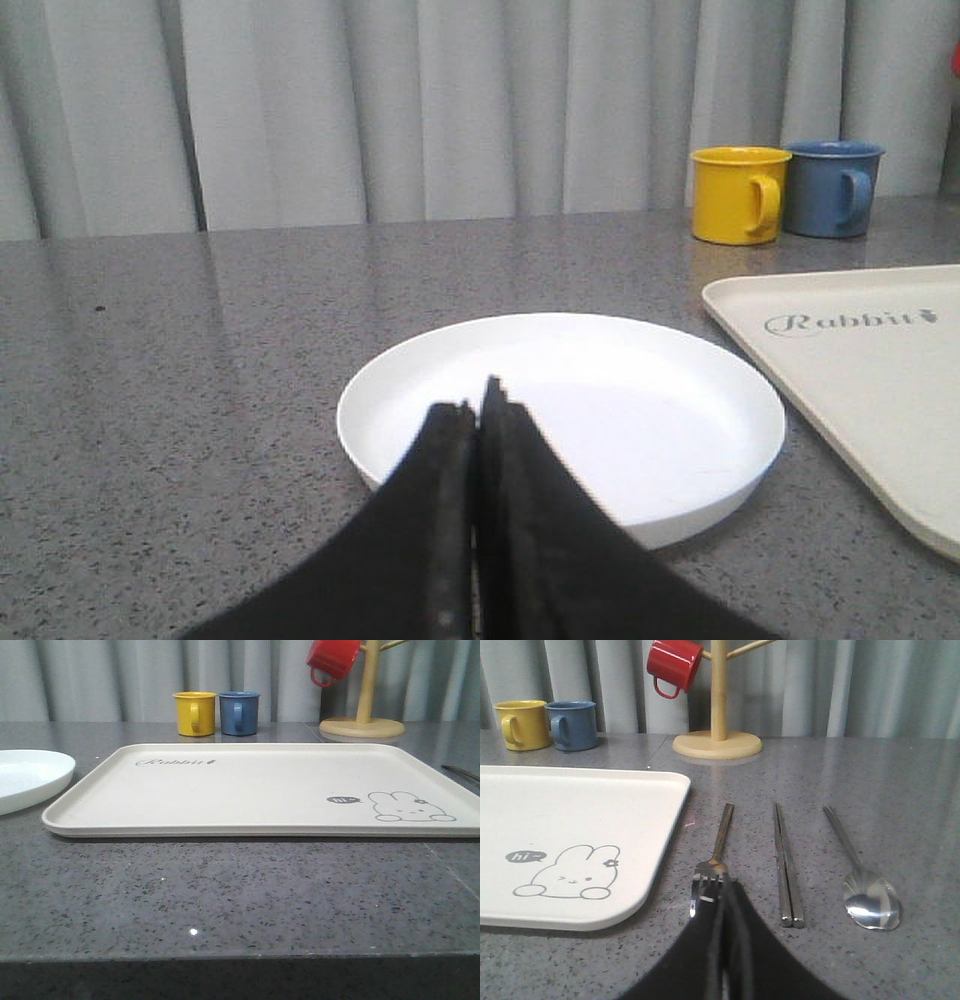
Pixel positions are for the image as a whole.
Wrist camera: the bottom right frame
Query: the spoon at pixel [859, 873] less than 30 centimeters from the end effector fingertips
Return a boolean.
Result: True
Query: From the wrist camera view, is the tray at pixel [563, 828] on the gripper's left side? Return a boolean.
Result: True
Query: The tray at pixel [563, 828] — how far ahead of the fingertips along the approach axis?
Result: 21.7 centimeters from the fingertips.
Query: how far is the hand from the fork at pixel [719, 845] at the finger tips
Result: 19.9 centimeters.
